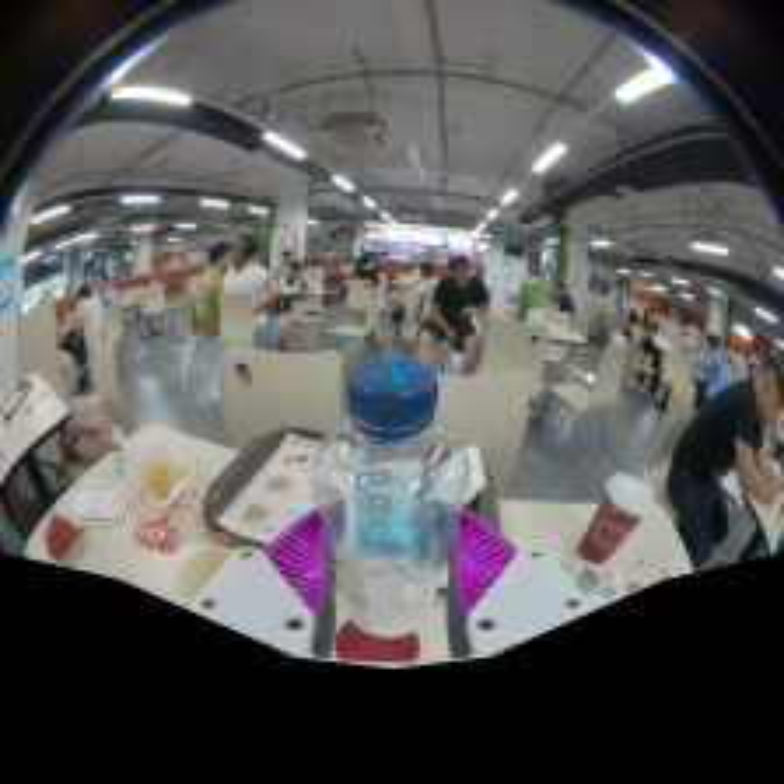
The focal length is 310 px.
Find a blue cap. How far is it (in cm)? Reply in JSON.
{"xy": [386, 397], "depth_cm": 7.9}
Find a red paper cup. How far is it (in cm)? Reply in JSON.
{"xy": [628, 502], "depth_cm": 28.8}
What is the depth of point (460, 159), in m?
4.52
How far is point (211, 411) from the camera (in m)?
2.17
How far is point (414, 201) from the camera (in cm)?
677.2
